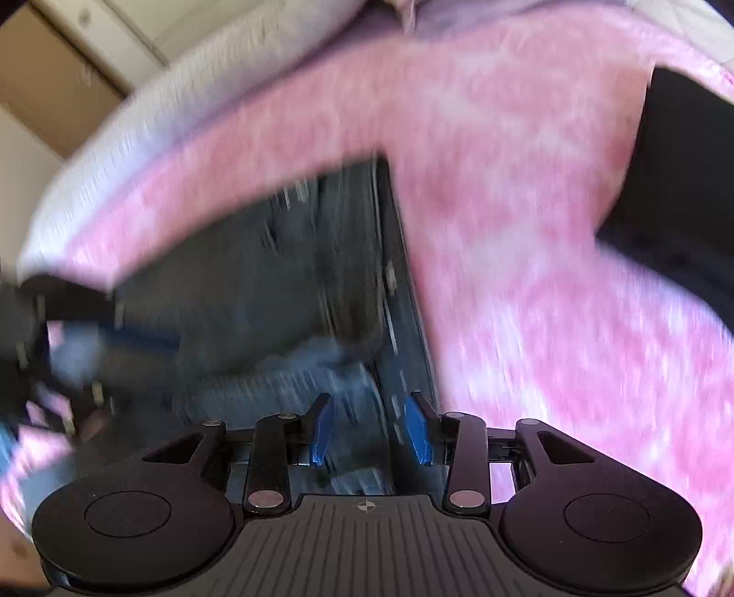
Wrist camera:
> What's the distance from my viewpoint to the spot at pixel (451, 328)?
Roughly 0.21 m.
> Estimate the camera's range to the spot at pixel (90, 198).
0.66 m, roughly.
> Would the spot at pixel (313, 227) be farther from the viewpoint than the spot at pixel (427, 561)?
yep
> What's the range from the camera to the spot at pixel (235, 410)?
The spot at pixel (235, 410) sits about 0.24 m away.
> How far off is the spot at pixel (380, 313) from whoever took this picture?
The spot at pixel (380, 313) sits about 0.23 m away.
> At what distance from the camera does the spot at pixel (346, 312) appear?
Maybe 0.23 m.
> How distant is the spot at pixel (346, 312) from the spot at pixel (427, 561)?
0.20 m or so.
